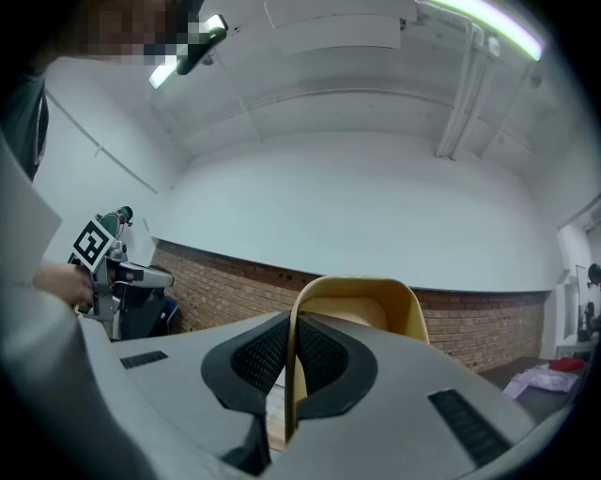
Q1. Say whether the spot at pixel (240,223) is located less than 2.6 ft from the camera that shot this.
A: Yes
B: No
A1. B

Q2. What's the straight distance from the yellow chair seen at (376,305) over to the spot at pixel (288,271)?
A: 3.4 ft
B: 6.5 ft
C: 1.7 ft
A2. A

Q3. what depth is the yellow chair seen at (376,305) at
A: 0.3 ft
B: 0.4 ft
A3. B

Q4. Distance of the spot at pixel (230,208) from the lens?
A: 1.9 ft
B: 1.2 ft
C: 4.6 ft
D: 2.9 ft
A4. C

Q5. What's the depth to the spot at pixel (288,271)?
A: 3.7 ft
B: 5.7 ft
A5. A

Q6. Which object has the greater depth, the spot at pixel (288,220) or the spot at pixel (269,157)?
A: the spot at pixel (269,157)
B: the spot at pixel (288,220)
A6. A

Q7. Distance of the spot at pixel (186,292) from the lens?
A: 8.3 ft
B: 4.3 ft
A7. B

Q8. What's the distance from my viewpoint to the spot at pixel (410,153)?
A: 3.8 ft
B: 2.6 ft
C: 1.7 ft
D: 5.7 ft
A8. A

